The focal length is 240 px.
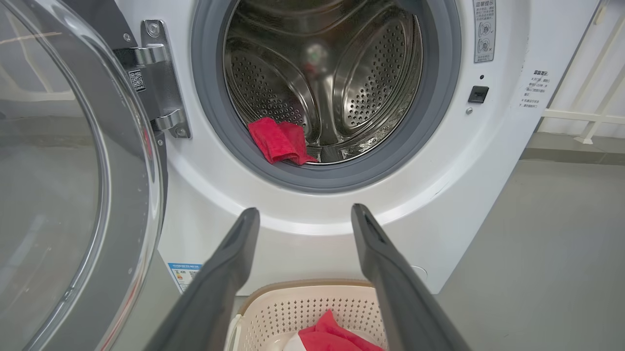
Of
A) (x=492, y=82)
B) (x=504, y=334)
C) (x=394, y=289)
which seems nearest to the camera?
(x=394, y=289)

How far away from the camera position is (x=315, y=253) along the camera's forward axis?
1.414 ft

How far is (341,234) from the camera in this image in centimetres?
40.5

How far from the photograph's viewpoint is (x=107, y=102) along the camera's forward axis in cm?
18.1

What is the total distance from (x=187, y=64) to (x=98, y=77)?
105mm

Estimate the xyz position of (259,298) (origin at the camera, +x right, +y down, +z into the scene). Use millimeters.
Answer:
(-86, 214, 397)

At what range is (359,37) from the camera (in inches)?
20.21

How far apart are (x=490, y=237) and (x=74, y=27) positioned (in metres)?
0.914

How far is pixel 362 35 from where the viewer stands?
50.6 cm

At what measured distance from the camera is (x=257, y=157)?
0.351 meters

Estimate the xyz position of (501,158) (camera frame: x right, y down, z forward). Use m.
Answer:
(0.267, -0.016, 0.330)

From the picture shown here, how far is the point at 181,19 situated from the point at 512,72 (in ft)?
1.229

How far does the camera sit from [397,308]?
62 millimetres

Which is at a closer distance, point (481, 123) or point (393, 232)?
point (481, 123)

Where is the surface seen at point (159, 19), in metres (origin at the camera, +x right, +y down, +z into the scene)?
(-0.154, -0.153, 0.237)

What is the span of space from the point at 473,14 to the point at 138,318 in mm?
738

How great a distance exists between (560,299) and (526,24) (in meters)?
0.645

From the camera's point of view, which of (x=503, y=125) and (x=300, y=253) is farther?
(x=300, y=253)

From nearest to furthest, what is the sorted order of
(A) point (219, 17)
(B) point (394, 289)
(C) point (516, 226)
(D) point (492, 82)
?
(B) point (394, 289) < (A) point (219, 17) < (D) point (492, 82) < (C) point (516, 226)

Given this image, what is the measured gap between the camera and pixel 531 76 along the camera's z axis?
27.0 centimetres

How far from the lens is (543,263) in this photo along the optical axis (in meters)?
0.608

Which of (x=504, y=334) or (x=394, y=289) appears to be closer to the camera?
(x=394, y=289)

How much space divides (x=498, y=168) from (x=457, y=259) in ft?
0.681
